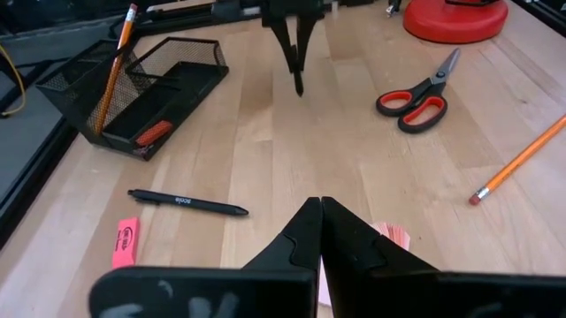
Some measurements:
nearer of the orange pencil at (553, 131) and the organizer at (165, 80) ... the orange pencil
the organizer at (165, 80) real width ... 14.5cm
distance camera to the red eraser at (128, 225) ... 28.9cm
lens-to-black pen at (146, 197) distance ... 30.9cm
